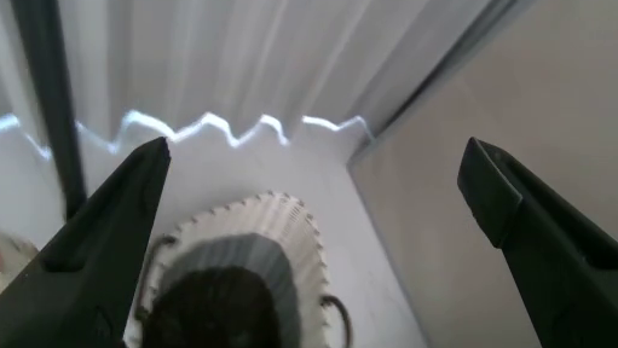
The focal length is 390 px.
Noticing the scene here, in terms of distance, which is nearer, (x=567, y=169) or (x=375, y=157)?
(x=567, y=169)

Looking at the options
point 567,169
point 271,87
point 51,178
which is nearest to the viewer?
point 567,169

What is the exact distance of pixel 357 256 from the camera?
1.304 m

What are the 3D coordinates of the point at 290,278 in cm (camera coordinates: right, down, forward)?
(-4.1, 23.3, 87.4)

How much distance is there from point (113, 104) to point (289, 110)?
23.85 inches

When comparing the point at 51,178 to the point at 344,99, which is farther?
the point at 344,99

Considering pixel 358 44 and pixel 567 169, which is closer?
pixel 567 169

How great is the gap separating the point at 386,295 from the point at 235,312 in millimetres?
534

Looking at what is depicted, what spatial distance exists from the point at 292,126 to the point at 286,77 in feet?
0.636

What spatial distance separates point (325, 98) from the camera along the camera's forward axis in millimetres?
1440

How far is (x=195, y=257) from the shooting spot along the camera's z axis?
35.14 inches

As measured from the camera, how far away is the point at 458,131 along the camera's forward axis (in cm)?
111.3

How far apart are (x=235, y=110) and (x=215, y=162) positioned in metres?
0.192

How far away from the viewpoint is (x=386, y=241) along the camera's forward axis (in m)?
1.360

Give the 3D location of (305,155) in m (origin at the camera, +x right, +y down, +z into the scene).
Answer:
(-0.014, -0.071, 1.455)

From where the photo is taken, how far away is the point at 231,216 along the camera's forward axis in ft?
2.603

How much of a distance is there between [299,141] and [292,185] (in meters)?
0.195

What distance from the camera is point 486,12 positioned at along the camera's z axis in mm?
1106

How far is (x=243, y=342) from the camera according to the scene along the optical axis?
0.942 m

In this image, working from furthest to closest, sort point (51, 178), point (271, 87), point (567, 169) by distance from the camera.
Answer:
1. point (271, 87)
2. point (51, 178)
3. point (567, 169)

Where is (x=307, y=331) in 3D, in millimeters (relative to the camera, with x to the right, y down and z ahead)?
(-3, 300, 748)

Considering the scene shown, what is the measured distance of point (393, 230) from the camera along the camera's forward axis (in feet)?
4.373

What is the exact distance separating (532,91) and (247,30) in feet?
2.442
